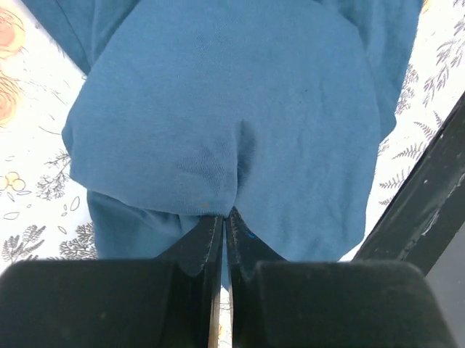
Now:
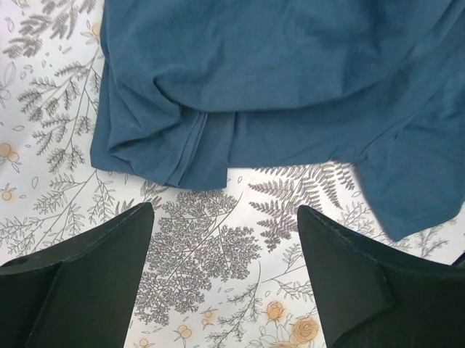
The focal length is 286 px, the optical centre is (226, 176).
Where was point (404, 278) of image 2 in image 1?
on the gripper
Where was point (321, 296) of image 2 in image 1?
on the gripper
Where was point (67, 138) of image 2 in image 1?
out of view
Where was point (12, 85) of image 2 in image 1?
out of view
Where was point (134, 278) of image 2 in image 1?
on the gripper
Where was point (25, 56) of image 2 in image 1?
out of view
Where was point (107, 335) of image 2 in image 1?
on the gripper
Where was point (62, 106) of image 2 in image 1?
out of view
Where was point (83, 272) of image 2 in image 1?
on the gripper
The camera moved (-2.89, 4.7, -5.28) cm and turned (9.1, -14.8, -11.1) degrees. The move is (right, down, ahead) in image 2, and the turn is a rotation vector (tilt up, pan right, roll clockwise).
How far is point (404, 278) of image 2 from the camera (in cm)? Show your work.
Same point in image 1: it moves with the camera, so can't triangulate
Depth ≈ 6.0 cm
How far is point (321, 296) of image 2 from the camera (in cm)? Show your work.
Same point in image 1: it moves with the camera, so can't triangulate
Depth ≈ 11.3 cm
